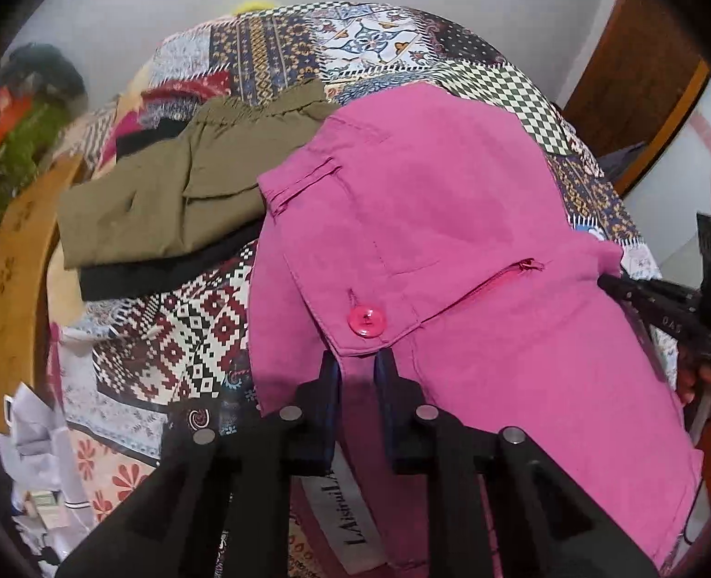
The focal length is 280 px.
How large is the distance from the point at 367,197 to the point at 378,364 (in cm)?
8.7

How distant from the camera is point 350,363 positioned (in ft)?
0.35

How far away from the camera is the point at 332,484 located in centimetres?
8.6

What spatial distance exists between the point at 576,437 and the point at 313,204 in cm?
18.4

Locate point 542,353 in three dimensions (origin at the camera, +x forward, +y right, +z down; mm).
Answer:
(118, 94, 33)

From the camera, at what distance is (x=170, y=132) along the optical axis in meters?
0.26

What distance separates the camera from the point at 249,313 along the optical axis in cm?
13.1

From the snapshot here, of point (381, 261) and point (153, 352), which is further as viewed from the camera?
point (153, 352)

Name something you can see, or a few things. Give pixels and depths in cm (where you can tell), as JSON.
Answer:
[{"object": "wooden board", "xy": [19, 285]}, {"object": "pink button", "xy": [366, 319], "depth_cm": 11.5}, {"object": "patchwork bedspread", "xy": [180, 341], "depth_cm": 19.0}]

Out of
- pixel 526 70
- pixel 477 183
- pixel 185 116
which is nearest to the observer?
pixel 477 183

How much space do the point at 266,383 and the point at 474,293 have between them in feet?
0.35

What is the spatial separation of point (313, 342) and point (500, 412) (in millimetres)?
85

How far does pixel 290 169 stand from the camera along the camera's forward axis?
0.18 meters

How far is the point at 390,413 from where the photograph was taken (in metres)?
0.08

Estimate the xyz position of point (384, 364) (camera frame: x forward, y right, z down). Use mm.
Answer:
(100, 10, 27)

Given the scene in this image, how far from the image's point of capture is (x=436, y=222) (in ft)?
0.48

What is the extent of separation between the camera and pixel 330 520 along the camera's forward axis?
0.08 metres

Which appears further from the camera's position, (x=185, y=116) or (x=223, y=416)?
(x=185, y=116)
